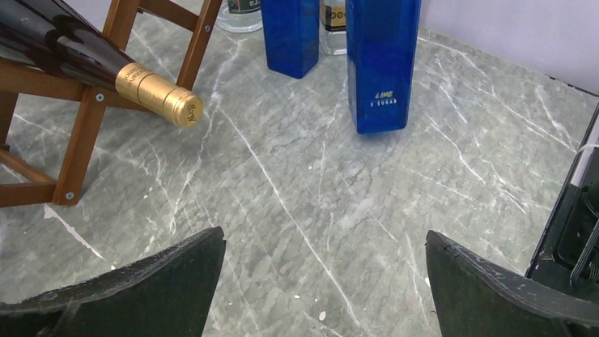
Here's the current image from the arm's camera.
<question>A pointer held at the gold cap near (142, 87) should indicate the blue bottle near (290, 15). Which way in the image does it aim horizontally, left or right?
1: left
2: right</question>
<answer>2</answer>
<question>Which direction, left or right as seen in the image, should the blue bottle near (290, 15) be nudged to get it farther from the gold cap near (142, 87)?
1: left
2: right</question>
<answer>2</answer>
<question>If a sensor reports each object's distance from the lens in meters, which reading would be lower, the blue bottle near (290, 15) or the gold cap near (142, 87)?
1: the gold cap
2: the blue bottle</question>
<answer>1</answer>
